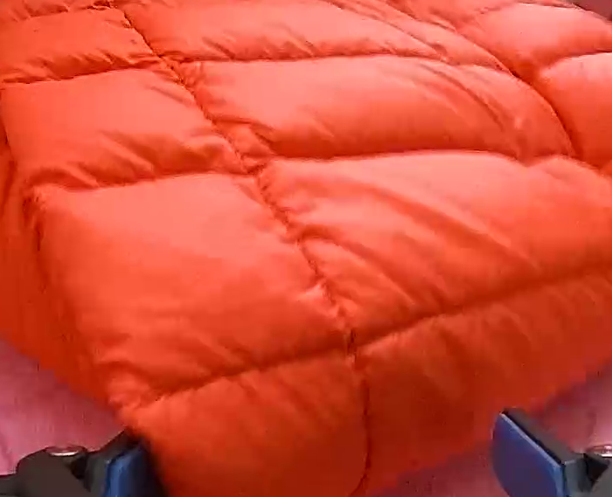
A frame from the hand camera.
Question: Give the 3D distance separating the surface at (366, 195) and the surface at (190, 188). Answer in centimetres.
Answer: 4.4 cm

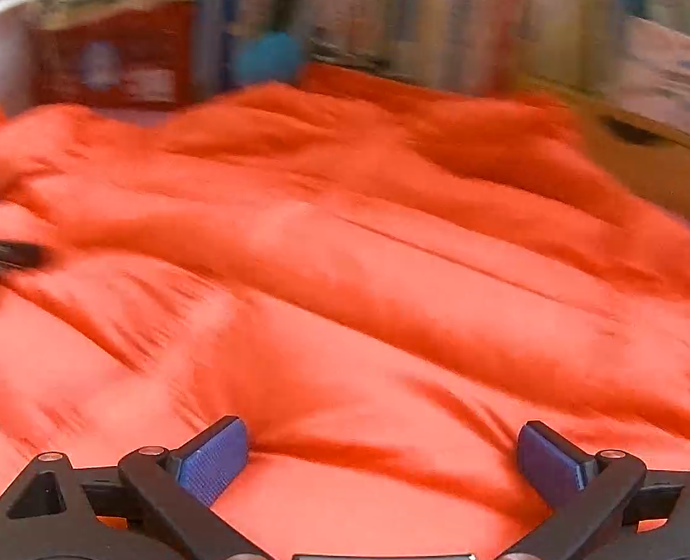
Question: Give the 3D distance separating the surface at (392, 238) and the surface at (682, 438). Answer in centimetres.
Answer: 15.0 cm

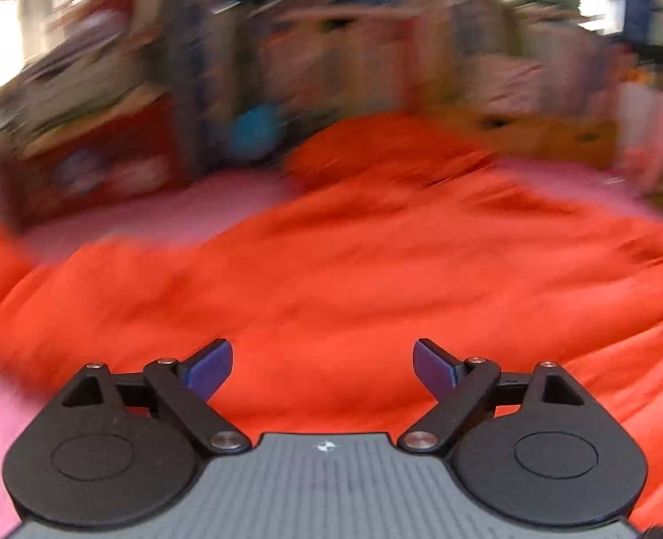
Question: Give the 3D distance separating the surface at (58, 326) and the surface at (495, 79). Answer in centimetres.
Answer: 61.7 cm

